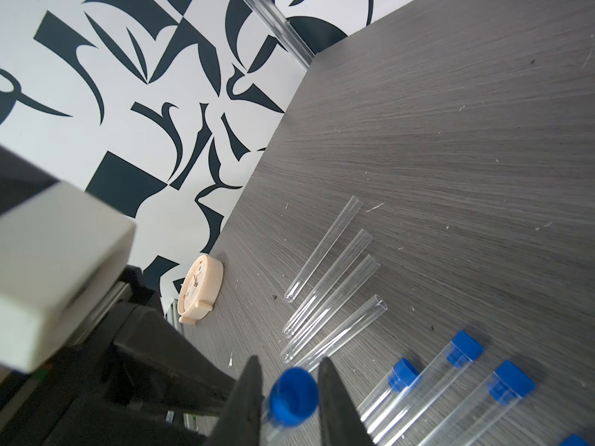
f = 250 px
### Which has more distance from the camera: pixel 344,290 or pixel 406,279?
Pixel 344,290

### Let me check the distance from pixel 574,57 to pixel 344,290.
26.2 centimetres

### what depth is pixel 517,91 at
21.7 centimetres

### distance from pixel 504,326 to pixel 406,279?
7.5 centimetres

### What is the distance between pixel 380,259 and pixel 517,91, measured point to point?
18.0 centimetres

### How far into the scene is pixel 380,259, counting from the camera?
25.4 centimetres

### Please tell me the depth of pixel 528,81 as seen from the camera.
21.2 centimetres

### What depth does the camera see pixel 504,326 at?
15.9 centimetres

